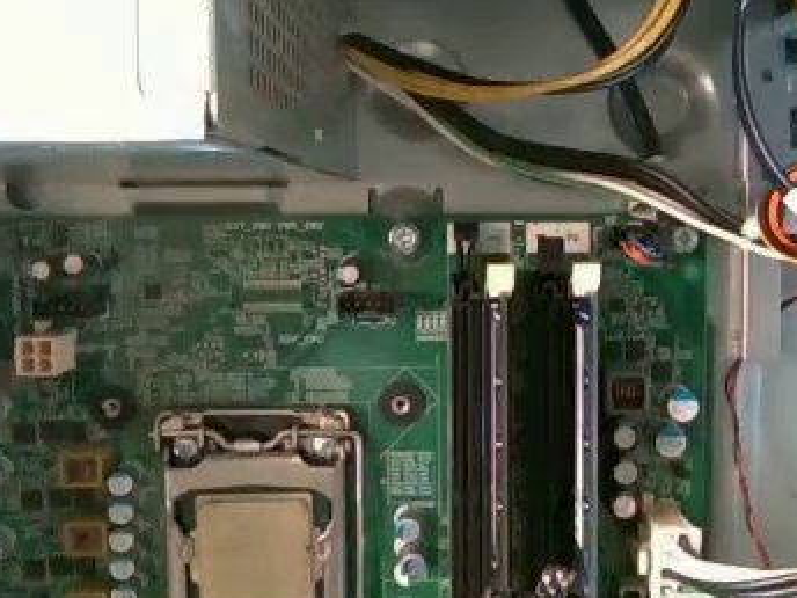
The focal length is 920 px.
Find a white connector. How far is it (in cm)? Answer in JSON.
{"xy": [42, 355], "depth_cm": 22.7}
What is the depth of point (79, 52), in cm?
9.5
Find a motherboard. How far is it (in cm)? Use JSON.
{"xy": [151, 478], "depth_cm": 24.0}
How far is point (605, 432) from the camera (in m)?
0.236
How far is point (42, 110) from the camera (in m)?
0.095
